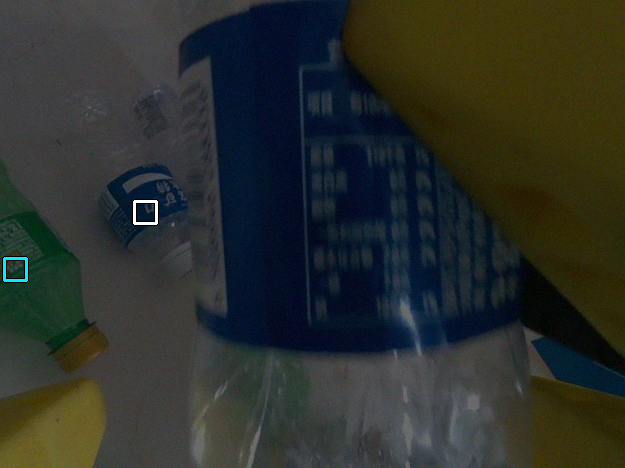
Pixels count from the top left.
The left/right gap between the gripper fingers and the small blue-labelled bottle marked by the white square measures 116 mm left.
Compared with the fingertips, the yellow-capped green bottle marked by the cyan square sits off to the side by 155 mm left.
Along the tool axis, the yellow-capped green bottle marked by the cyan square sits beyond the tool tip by 123 mm.
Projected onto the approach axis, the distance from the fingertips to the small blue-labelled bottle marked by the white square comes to 217 mm.
